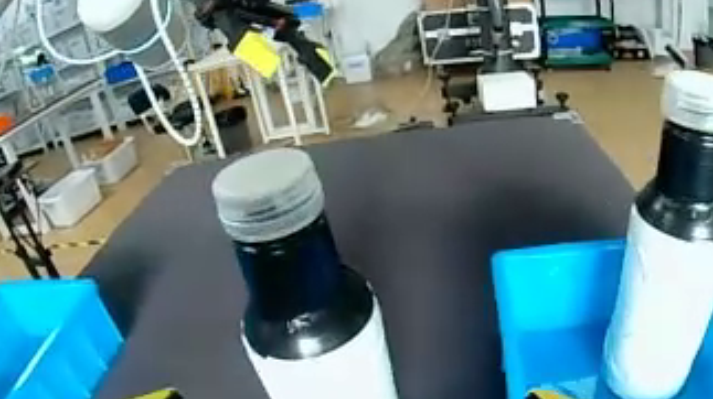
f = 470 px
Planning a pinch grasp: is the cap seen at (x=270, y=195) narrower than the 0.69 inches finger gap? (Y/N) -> N
